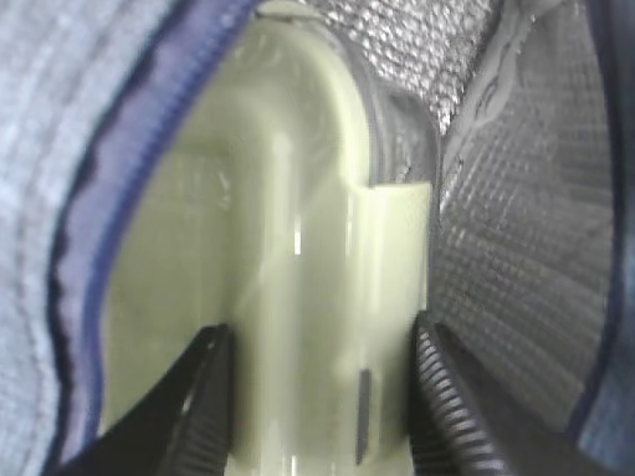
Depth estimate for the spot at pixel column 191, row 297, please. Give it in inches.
about 4.5in
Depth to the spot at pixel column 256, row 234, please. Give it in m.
about 0.100m
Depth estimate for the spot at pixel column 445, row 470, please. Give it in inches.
about 3.6in
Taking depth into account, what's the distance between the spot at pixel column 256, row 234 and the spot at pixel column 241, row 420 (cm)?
about 3.3cm
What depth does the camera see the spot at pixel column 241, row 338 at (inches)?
about 4.1in
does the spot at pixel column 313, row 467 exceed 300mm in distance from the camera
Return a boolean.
false
